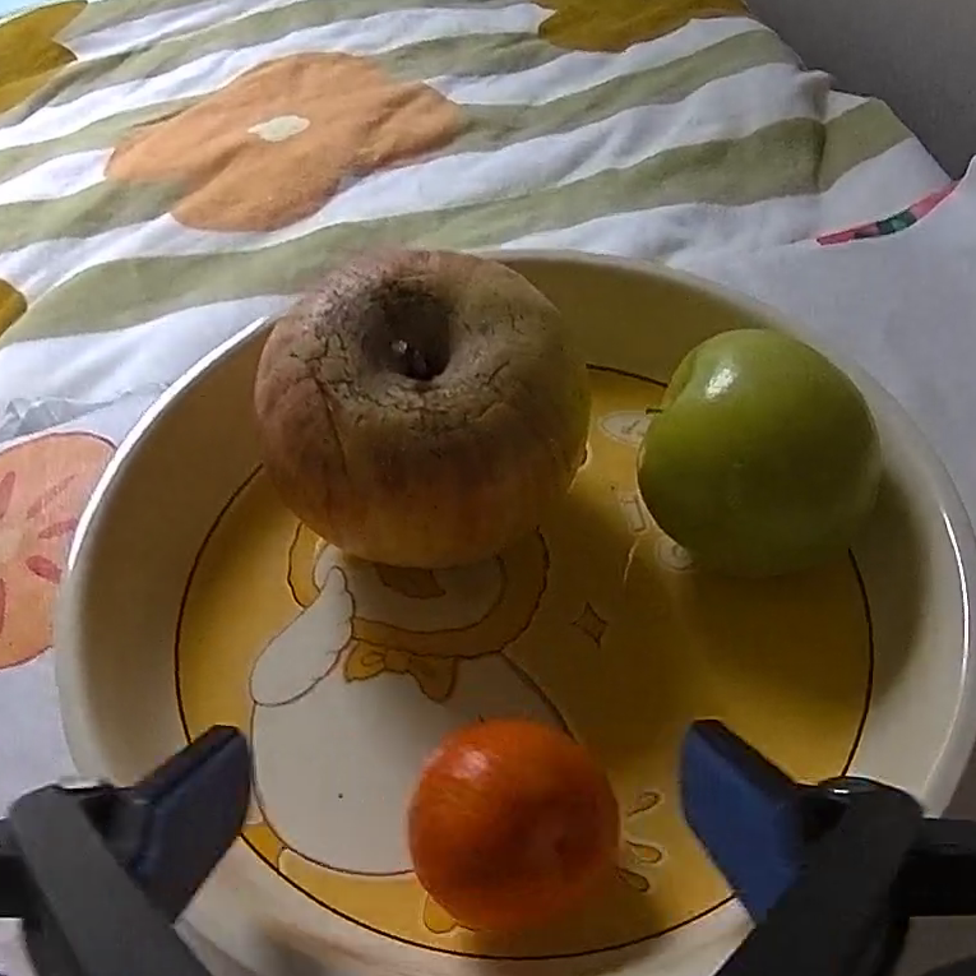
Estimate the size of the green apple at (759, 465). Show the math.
Real span ~ 5.4 cm
Endpoints: (711, 568), (814, 350)
Apparent span = sqrt((814 - 711)**2 + (568 - 350)**2) = 241 px
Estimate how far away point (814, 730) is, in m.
0.196
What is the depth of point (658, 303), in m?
0.250
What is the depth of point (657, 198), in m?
0.631
